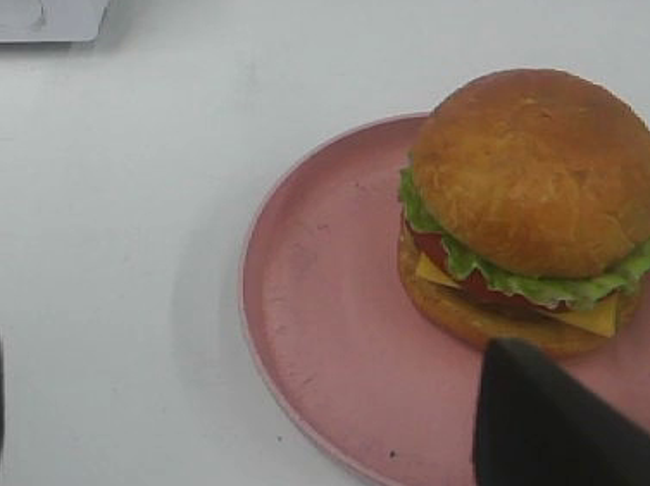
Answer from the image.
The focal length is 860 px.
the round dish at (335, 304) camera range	41 centimetres
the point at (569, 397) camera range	11 centimetres
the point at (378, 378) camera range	38 centimetres
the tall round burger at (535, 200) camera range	33 centimetres
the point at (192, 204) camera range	45 centimetres
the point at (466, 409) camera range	38 centimetres
